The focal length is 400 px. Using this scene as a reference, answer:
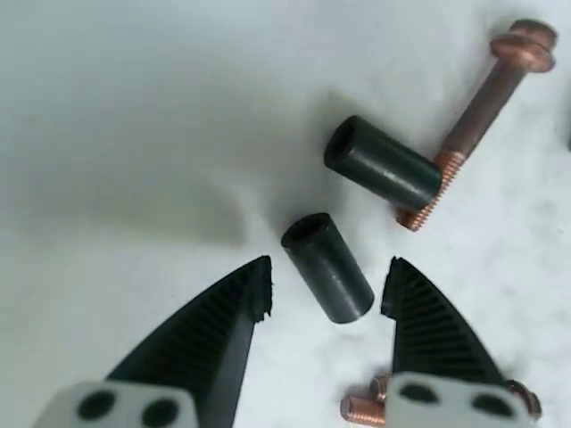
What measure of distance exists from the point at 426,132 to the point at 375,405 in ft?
0.372

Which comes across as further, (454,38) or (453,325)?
(454,38)

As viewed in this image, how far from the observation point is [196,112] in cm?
12.4

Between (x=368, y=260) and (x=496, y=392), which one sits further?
(x=368, y=260)

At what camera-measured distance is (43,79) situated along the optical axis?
114 millimetres

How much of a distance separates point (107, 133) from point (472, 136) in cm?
12.5

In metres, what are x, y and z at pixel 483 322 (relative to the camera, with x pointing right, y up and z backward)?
(0.087, -0.049, -0.184)

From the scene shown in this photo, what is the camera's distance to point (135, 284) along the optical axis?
0.136 metres

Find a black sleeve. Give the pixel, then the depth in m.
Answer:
[332,268], 0.138 m

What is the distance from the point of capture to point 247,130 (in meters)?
0.130

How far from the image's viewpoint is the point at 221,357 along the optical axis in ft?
0.300

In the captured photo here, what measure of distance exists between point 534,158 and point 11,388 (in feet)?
0.707

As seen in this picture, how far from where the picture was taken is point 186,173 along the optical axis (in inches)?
5.03

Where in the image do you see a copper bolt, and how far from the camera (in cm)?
[486,94], 14.9 cm

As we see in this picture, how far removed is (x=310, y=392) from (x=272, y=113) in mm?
112

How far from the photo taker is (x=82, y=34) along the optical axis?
111 mm

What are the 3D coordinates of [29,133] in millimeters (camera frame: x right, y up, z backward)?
(-76, 23, -116)

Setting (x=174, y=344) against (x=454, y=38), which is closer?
(x=174, y=344)

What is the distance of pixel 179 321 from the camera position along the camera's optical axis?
0.101 metres
